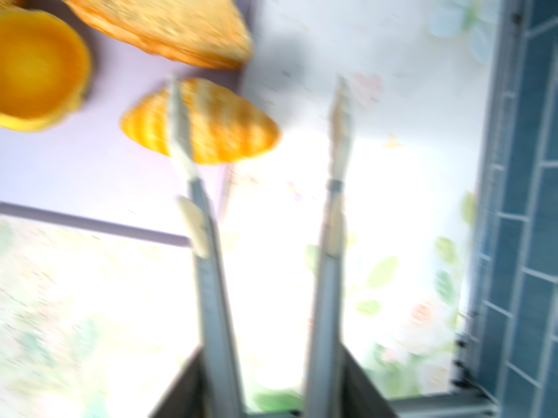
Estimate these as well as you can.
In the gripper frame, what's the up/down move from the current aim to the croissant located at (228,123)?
Up 6.6 cm.
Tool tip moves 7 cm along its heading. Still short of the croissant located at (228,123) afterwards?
Yep.
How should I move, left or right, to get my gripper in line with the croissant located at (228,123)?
Left.
